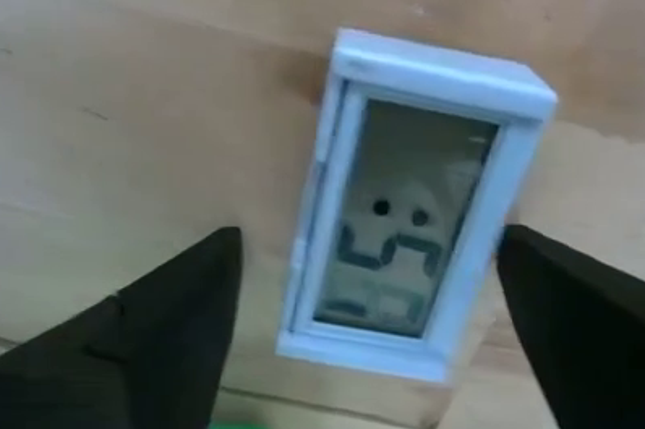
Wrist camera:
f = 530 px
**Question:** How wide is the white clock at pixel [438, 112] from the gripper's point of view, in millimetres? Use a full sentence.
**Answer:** For the white clock at pixel [438, 112], the width is 35 millimetres.

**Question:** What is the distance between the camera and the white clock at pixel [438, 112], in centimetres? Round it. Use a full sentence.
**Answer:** The depth of the white clock at pixel [438, 112] is 8 centimetres.

